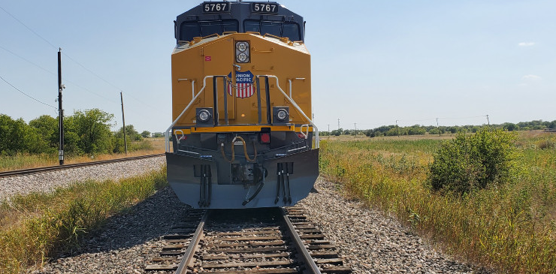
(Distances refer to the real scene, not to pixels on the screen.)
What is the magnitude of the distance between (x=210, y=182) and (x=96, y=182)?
677cm

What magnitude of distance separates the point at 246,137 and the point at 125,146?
36428 mm

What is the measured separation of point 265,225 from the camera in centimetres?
702

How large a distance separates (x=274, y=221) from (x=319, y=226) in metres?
0.92

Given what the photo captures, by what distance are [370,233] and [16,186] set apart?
12.1 meters

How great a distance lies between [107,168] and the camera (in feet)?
65.6

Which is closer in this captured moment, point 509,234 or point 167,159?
point 509,234

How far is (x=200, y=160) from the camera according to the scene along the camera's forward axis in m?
7.28

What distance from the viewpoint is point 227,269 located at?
475 centimetres

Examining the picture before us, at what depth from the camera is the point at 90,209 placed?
23.5ft

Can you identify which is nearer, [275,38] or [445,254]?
[445,254]

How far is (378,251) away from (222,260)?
2.06 metres

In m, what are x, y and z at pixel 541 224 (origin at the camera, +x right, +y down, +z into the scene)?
(5.02, 1.66, 7.49)

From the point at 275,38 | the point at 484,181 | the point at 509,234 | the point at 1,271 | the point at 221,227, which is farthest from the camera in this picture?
the point at 484,181

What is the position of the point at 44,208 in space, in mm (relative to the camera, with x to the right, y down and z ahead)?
(-5134, 1570, 8971)

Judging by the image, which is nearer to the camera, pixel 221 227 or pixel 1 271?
pixel 1 271

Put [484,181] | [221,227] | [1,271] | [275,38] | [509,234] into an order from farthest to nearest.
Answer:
1. [484,181]
2. [275,38]
3. [221,227]
4. [509,234]
5. [1,271]

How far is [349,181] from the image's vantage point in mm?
11197

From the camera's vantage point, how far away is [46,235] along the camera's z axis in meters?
5.82

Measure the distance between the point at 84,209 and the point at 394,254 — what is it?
5.14 metres

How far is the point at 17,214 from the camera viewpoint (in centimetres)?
916

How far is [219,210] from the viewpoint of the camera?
8.65 metres

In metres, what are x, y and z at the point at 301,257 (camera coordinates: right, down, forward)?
(0.29, 1.48, 4.92)
